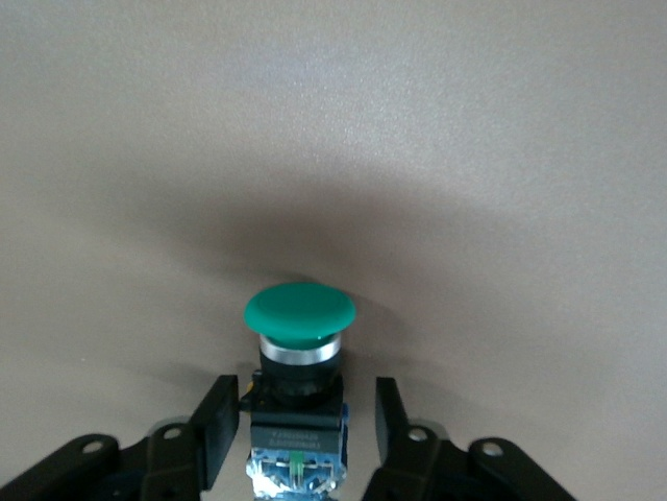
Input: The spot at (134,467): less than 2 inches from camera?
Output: No.
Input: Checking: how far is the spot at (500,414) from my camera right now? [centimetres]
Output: 16.6 centimetres.
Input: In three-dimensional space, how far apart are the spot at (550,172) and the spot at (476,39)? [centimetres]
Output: 5.3 centimetres.
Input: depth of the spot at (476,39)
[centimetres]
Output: 13.6 centimetres.
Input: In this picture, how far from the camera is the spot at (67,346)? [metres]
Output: 0.167 metres.
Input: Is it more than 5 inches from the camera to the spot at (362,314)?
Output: Yes.
